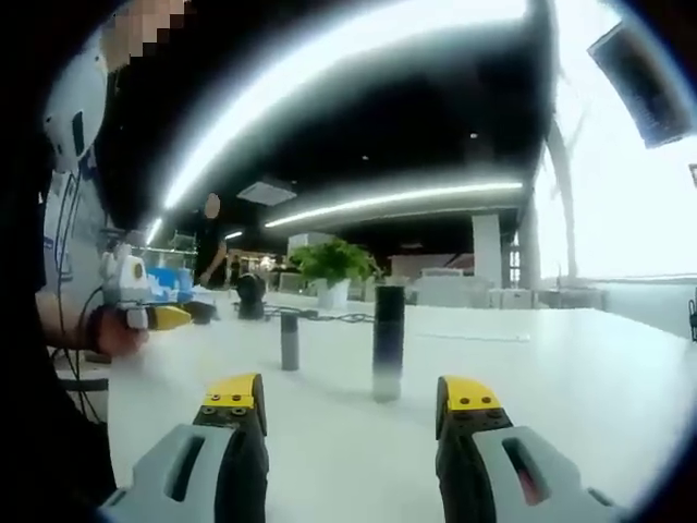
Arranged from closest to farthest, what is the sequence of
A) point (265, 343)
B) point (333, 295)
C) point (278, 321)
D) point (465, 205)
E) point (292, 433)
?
point (292, 433), point (265, 343), point (278, 321), point (333, 295), point (465, 205)

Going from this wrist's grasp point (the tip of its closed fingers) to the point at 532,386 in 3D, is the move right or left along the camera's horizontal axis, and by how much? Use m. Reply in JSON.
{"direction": "right", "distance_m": 0.196}

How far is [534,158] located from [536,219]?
121.4 cm

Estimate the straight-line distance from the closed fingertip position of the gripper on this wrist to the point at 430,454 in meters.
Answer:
0.087

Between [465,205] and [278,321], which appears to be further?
[465,205]

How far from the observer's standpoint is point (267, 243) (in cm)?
503.1

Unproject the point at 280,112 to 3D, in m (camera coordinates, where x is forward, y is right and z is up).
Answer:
(2.015, -0.863, 1.726)

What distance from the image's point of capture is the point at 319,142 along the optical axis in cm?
262.5

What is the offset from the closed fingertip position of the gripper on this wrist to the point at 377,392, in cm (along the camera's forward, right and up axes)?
(9.2, 0.9, -7.6)

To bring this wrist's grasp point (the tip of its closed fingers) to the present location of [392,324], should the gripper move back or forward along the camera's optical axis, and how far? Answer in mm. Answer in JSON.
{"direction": "forward", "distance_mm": 90}

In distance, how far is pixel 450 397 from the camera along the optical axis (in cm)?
8.2

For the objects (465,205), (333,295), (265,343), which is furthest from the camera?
(465,205)

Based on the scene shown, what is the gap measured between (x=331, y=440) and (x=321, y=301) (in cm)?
88.1

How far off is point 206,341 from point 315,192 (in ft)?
13.036

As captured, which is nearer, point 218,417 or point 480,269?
point 218,417

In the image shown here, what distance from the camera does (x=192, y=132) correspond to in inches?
76.77

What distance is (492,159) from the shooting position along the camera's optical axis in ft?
8.908

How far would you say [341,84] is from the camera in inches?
66.55

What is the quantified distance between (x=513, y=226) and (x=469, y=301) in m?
4.596

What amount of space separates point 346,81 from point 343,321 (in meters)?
2.168

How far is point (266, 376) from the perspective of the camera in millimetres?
253

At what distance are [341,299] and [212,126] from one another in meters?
2.665

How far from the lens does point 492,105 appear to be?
67.24 inches

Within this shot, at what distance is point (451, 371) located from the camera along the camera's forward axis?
28.6 cm

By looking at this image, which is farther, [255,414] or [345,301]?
[345,301]

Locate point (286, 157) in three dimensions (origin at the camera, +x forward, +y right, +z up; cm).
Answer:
(290.8, -102.1, 159.1)

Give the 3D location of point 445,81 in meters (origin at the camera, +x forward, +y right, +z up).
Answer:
(1.536, 0.834, 1.794)
